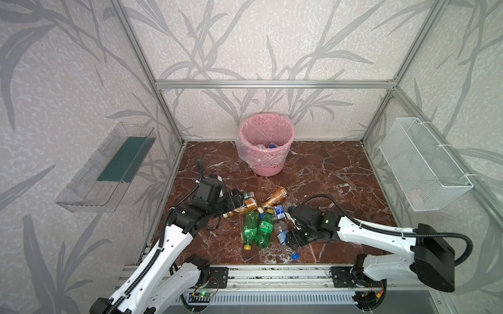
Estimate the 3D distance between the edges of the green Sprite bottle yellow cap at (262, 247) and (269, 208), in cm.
16.6
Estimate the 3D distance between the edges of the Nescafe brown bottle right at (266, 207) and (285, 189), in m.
0.125
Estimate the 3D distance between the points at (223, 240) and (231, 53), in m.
0.842
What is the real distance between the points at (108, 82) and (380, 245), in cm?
102.8
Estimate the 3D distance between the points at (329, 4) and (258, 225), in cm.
93.7
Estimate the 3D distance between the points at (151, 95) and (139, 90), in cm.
8.7
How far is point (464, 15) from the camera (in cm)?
66.2
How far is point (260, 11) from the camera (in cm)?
76.1
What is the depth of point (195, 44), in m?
0.851
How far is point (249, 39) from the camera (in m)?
0.840
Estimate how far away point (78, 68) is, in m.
0.596
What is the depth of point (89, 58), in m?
0.637
